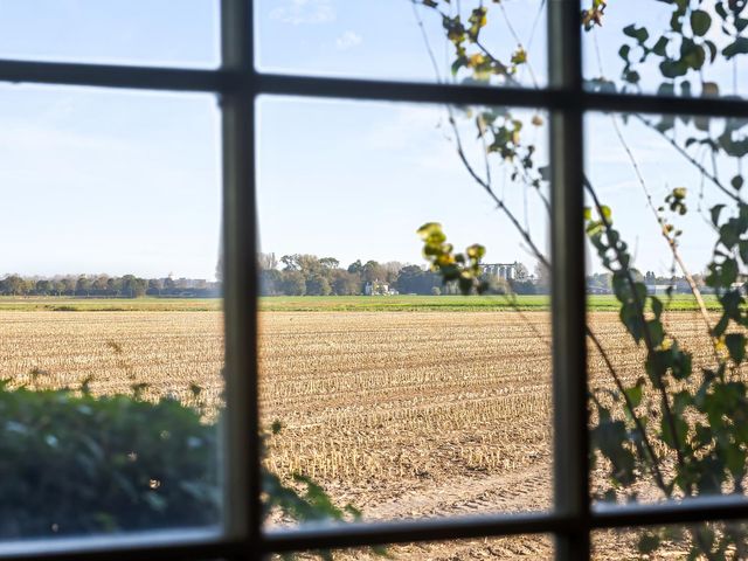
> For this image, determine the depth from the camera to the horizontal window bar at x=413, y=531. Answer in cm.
Roughly 119.4 cm
